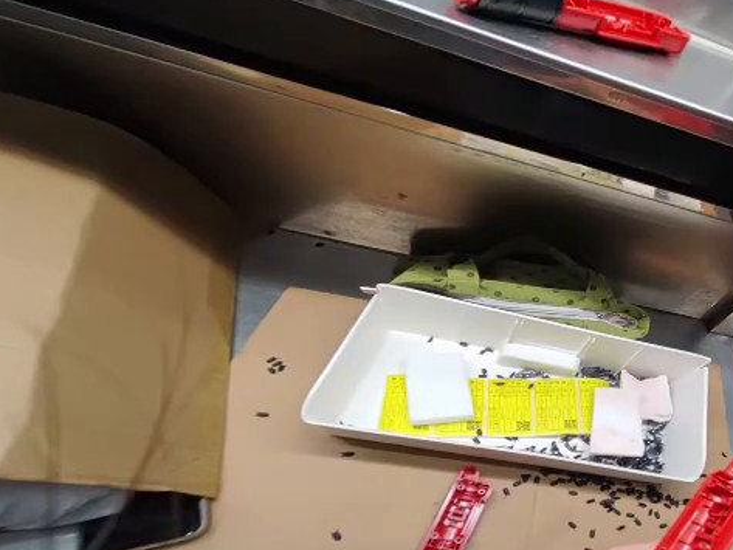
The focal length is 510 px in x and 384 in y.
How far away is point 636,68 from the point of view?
12.56 inches

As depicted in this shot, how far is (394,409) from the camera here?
1.795ft

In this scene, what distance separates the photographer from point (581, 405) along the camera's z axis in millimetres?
512

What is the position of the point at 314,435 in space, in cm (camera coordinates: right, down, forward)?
(-5.3, 20.5, 55.0)

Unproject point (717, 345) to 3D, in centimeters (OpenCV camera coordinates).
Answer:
(45.8, 11.6, 60.1)

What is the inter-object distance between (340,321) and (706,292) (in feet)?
1.542

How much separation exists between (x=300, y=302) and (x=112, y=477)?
286 mm

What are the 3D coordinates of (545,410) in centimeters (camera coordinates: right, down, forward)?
(16.9, 19.0, 52.6)

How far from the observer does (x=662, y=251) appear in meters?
0.601

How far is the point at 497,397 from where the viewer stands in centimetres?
54.9

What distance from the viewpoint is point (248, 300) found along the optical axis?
68.6cm

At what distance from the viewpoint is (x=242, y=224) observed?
2.537 ft

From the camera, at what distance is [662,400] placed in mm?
495

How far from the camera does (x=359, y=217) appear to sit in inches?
28.19
